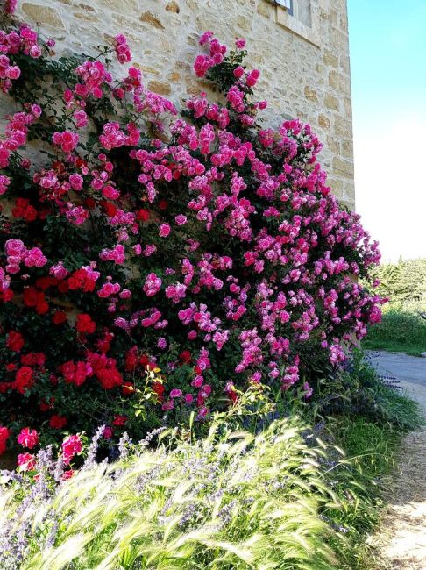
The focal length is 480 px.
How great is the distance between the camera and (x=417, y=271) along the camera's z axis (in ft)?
54.0

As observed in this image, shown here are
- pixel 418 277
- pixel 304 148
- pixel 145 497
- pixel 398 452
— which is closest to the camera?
pixel 145 497

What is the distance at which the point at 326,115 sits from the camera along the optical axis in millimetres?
6262

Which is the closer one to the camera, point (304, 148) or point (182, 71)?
point (182, 71)

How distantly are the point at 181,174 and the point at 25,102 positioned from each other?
1.30 meters

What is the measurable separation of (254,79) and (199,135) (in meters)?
1.10

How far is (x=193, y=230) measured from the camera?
432 centimetres

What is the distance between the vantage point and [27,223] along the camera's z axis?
10.7 feet

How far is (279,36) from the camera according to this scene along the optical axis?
5.60m

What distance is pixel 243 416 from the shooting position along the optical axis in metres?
3.58

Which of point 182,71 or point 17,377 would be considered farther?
point 182,71

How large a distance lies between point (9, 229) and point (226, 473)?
211 cm

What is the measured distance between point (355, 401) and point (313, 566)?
299 centimetres

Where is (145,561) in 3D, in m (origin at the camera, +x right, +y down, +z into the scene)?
(-0.20, 0.83, 1.44)

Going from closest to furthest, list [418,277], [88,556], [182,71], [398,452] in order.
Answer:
[88,556], [398,452], [182,71], [418,277]

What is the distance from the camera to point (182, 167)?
12.9ft

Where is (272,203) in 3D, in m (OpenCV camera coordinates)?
(0.59, -0.81, 4.77)

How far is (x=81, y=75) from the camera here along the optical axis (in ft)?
11.4

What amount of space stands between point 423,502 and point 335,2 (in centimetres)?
634

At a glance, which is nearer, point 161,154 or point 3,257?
point 3,257

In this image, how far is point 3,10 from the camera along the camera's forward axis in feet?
10.9

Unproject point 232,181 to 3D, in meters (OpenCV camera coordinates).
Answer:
(0.18, -0.93, 4.35)

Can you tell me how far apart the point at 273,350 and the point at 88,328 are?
5.57ft
